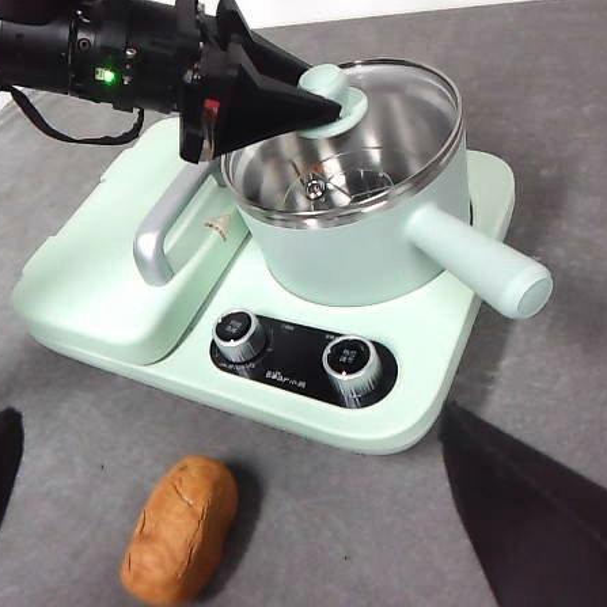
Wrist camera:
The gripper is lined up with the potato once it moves 3.5 centimetres left and 21.0 centimetres down.
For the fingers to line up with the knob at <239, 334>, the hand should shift 0.5 centimetres right.
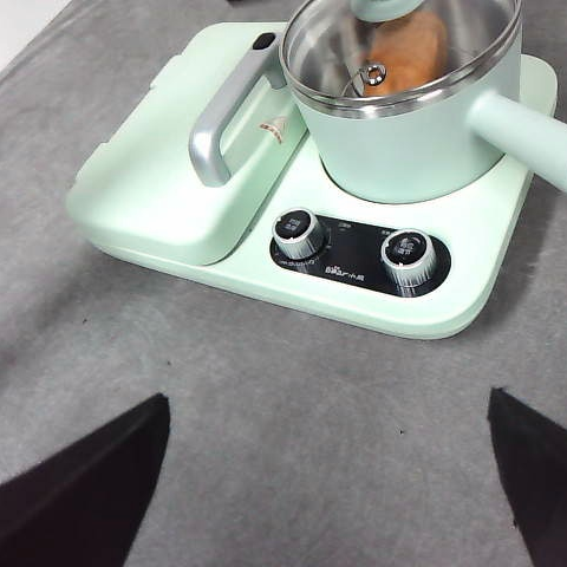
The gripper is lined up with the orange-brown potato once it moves 5.2 centimetres right and 9.0 centimetres up.
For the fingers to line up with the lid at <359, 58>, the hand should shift 2.0 centimetres right.
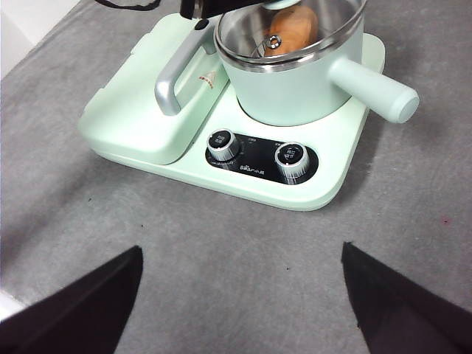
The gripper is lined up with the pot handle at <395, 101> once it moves 12.6 centimetres right and 3.0 centimetres up.
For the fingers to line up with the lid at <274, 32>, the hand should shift 3.4 centimetres right.
